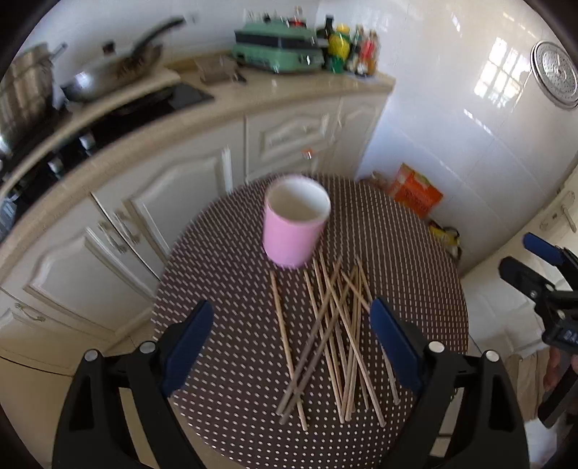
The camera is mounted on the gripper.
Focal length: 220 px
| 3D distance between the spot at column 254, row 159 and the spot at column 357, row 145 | 68 centimetres |
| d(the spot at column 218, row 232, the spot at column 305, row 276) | 17 centimetres |
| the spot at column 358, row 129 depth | 94 centimetres |
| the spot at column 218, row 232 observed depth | 37 centimetres |
